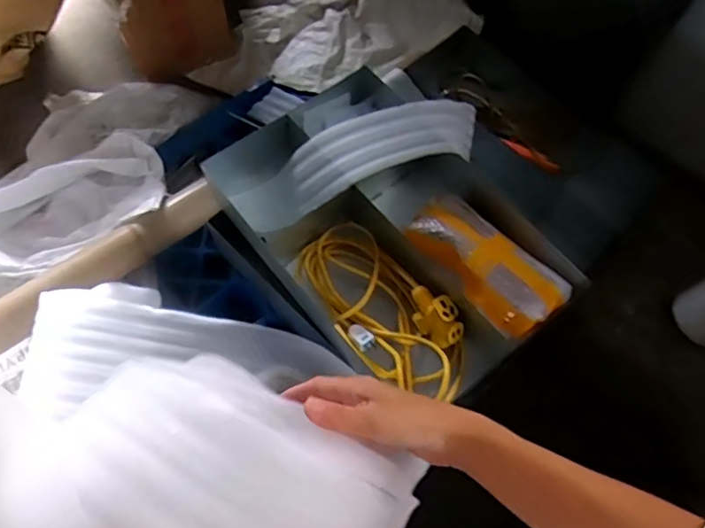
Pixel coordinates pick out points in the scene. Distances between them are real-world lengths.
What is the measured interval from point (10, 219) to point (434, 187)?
96.4cm

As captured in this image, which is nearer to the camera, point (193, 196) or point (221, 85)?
point (193, 196)

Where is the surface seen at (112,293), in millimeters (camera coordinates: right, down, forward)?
(-437, 54, 1023)

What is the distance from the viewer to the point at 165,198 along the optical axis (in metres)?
1.21

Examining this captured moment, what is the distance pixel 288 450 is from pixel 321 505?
0.04 meters

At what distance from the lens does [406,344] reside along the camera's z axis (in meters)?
0.97

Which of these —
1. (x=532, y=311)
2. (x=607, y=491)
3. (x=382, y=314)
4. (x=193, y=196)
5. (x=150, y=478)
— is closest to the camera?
(x=607, y=491)

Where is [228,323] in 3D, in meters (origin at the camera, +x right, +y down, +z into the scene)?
(-0.220, 0.107, 1.001)

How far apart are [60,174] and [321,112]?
0.66 metres

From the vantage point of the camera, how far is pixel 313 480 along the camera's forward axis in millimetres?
404

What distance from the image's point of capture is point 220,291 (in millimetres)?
1292

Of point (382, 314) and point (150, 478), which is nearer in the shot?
point (150, 478)

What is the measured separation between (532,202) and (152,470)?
1122 mm

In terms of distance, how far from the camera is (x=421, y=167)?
1.14 meters

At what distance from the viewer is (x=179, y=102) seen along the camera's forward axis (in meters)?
1.51

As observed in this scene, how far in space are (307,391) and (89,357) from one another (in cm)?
66.1

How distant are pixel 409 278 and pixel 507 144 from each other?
439 mm

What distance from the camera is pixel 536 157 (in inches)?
47.83

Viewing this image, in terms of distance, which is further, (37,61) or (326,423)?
(37,61)

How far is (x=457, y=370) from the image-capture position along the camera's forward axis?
0.98 m

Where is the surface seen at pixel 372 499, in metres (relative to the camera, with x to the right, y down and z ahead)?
(0.015, 0.173, 0.413)

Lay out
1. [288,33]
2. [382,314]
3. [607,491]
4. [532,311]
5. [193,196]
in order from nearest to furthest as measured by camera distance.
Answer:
1. [607,491]
2. [532,311]
3. [382,314]
4. [193,196]
5. [288,33]

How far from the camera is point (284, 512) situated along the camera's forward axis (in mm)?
395
